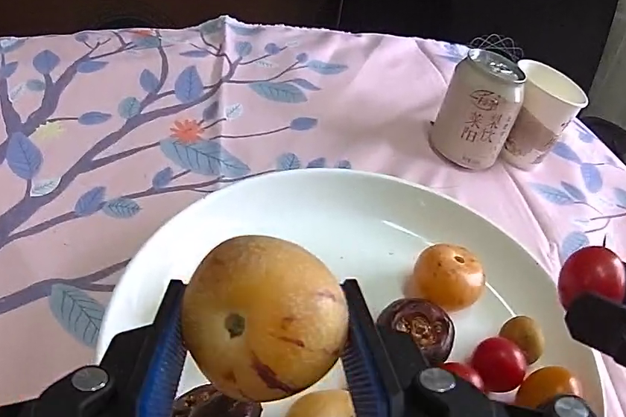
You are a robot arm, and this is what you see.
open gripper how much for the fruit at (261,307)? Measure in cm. 3.7 cm.
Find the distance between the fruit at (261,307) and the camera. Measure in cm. 9.4 cm.
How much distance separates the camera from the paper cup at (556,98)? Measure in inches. 12.5 in.
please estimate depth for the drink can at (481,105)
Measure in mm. 328 mm.
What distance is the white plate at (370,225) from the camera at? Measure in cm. 27.8 cm.
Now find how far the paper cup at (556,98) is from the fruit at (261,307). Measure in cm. 34.3 cm.
